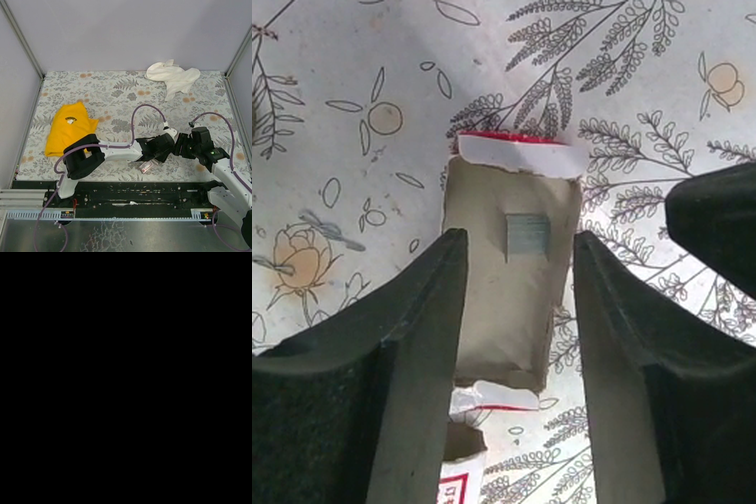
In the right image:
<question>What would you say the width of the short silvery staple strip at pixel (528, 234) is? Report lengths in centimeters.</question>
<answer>Probably around 1.3 cm.</answer>
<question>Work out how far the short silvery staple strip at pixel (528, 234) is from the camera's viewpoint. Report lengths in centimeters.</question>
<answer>Close to 16.3 cm.</answer>
